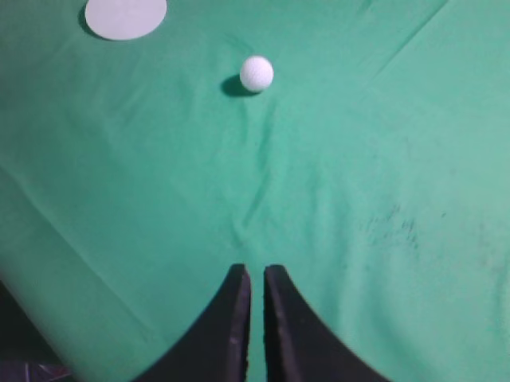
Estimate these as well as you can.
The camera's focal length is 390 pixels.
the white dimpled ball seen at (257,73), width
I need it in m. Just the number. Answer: 0.040
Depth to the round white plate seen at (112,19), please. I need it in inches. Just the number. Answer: 22.8
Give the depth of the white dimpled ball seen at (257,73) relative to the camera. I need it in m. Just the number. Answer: 0.461
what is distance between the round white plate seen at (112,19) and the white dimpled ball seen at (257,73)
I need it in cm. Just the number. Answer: 26.6
